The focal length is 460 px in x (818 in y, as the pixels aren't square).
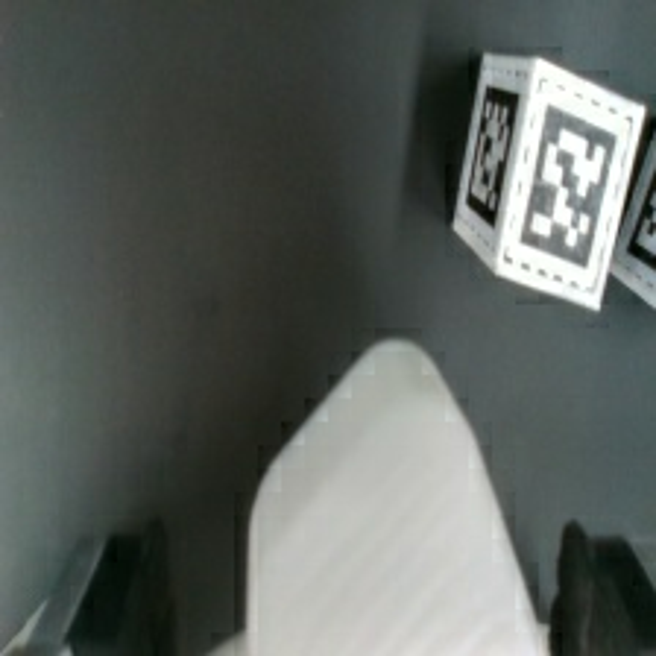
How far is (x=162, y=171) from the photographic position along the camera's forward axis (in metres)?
0.135

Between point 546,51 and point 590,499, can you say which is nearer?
point 546,51

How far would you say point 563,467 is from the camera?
6.68 inches

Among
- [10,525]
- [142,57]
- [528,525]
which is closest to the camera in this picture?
[142,57]

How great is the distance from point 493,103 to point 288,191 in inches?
2.39

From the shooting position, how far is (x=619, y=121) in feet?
0.379

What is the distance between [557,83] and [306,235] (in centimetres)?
7.2

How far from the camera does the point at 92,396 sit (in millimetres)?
145

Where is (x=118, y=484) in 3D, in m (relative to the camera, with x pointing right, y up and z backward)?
(-0.070, -0.030, -0.151)

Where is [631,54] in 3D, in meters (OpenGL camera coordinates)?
(0.093, 0.047, -0.144)

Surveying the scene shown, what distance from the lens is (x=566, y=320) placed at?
159 millimetres

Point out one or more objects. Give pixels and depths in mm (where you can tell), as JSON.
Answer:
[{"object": "tagged block", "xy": [557, 177], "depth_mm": 116}, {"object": "chair", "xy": [382, 499]}]

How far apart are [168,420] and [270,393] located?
33mm

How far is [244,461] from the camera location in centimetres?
15.5

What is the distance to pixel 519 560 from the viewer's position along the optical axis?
0.175 m

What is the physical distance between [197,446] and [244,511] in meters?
0.020

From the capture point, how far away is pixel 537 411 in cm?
16.4
